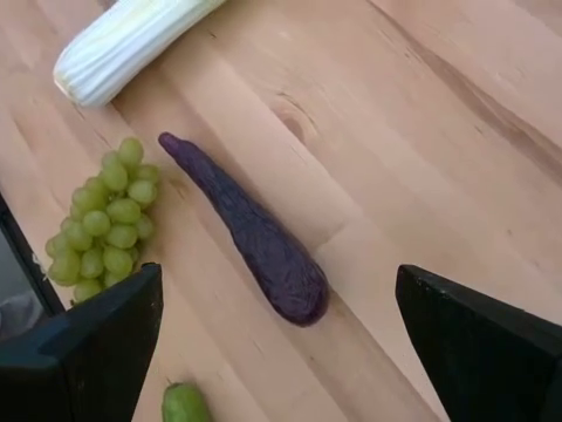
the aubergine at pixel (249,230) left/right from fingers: Left by 1.1 centimeters
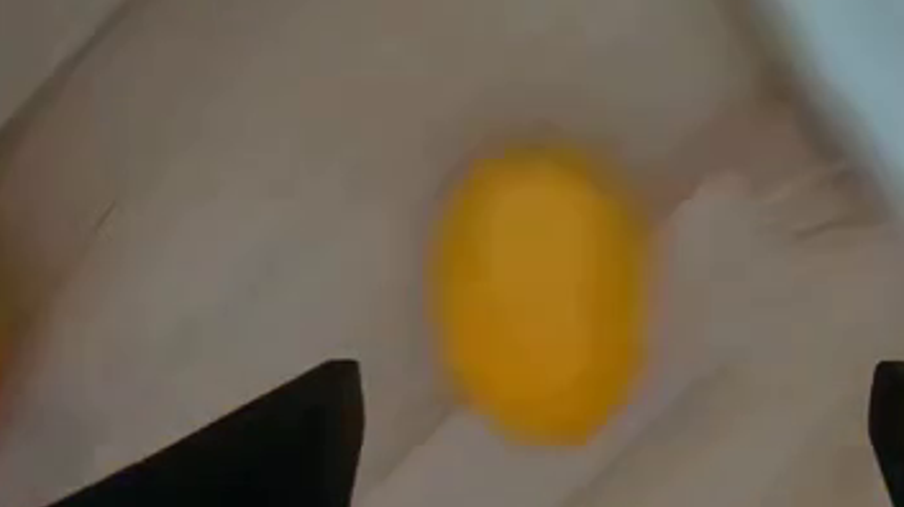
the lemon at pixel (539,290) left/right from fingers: Left by 1.3 centimeters
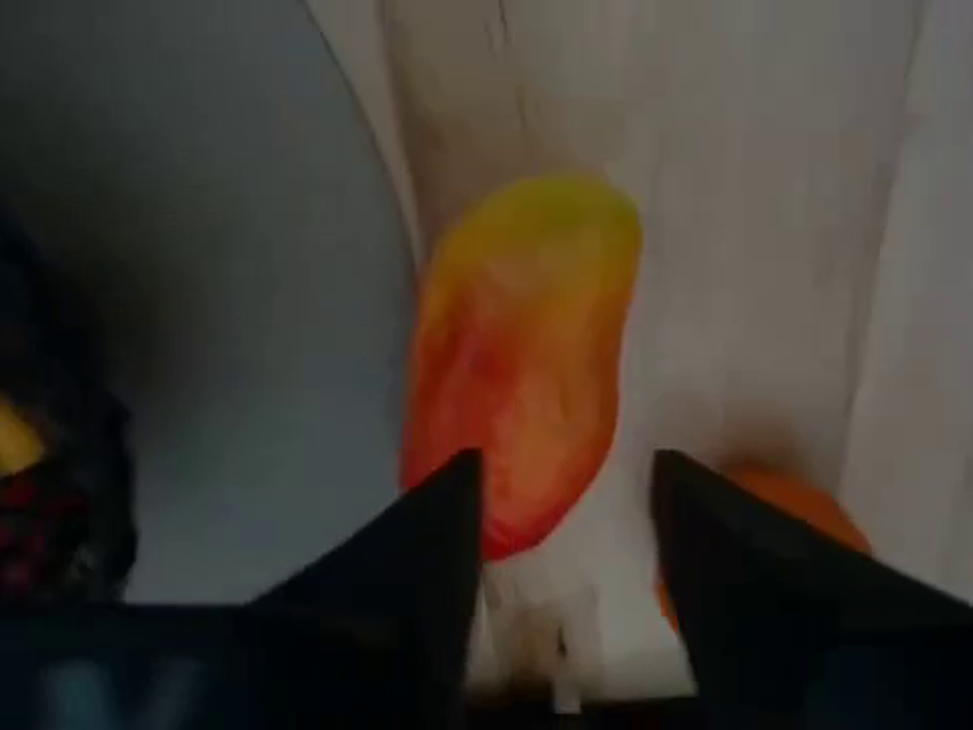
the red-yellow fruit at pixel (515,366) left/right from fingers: Left by 1.1 centimeters
